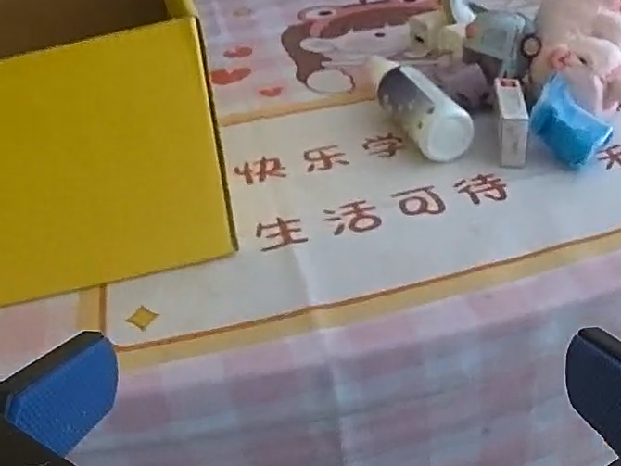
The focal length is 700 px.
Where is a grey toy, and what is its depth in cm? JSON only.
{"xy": [495, 40], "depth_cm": 41.3}
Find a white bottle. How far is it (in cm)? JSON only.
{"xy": [425, 109], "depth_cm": 37.7}
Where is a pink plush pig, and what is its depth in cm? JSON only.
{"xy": [588, 40], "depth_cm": 39.9}
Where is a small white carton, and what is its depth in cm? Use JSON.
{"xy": [511, 123], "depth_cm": 36.5}
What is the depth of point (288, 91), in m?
0.48
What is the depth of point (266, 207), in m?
0.36
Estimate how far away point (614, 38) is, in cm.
40.3
